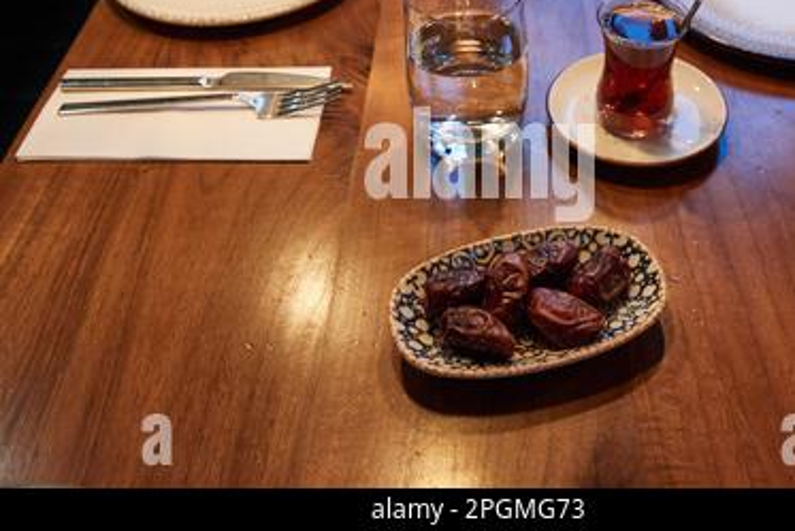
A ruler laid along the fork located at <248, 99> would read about 197 mm.
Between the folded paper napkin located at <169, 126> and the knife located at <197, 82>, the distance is 47 mm.
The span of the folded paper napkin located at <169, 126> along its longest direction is 193 mm.
